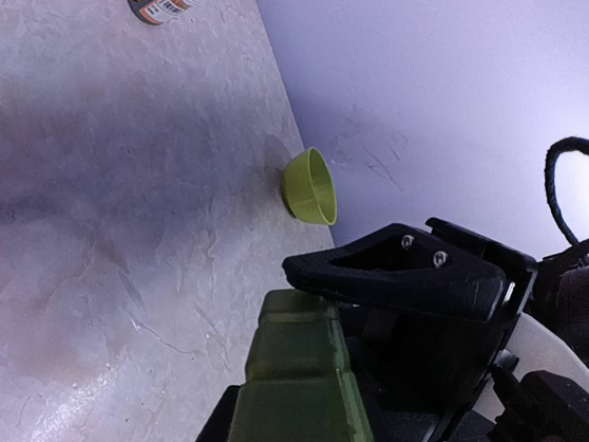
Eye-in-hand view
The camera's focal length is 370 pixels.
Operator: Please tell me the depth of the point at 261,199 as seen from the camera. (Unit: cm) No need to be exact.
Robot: 45 centimeters
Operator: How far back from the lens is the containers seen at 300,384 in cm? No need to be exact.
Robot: 7 centimeters
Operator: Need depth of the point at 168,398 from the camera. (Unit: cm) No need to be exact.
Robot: 23 centimeters
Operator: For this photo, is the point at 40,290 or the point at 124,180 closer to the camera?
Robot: The point at 40,290
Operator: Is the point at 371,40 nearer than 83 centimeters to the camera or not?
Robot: Yes
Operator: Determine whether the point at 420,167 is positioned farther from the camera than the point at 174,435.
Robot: Yes
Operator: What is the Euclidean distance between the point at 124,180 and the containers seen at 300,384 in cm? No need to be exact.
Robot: 22 centimeters
